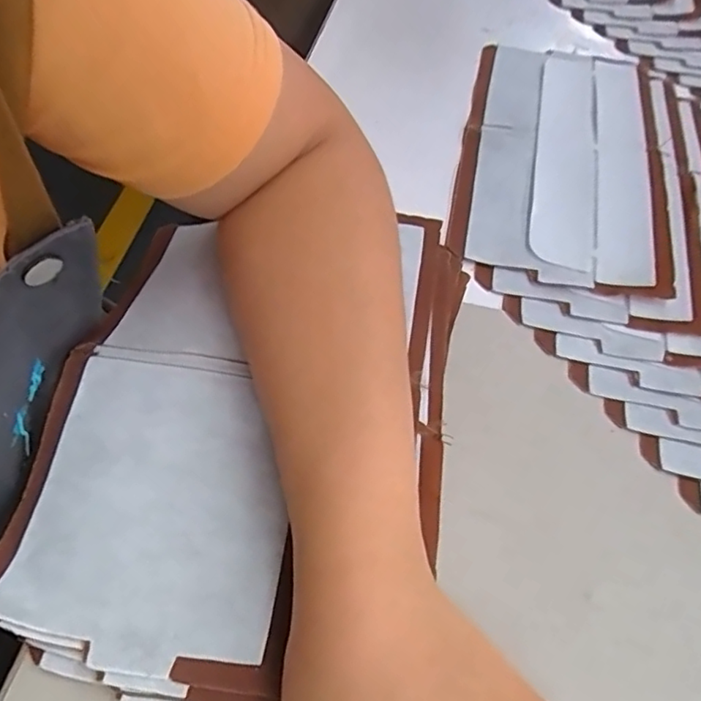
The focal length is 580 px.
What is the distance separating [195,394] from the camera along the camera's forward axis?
0.264m

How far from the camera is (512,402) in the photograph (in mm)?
293

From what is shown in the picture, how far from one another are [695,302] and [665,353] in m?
0.036

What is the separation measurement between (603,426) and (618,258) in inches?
3.98

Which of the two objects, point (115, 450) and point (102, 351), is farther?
point (102, 351)

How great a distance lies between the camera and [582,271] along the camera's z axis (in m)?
0.328

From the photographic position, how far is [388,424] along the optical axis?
0.227 meters

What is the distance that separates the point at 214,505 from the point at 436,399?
0.373 feet

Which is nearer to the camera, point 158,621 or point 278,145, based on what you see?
point 158,621

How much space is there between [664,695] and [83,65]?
308mm

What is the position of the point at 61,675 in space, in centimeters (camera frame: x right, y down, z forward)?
(-10.6, 11.9, 21.2)

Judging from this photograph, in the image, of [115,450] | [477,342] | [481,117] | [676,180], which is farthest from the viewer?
[481,117]

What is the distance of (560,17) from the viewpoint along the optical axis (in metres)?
0.502

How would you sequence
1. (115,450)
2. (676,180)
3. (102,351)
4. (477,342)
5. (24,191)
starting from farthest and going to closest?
(676,180)
(477,342)
(102,351)
(115,450)
(24,191)

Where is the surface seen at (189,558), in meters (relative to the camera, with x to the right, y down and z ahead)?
(-0.064, 0.083, 0.230)

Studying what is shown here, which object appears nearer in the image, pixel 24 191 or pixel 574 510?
pixel 24 191

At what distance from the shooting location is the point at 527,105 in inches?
16.58

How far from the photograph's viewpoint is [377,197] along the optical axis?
28.0 cm

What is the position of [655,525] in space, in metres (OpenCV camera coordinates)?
(0.137, 0.079, 0.258)

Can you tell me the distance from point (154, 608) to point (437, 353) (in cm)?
17.1

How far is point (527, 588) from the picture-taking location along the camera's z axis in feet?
0.800

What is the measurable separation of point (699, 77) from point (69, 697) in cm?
54.9

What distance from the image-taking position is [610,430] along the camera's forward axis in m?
0.283
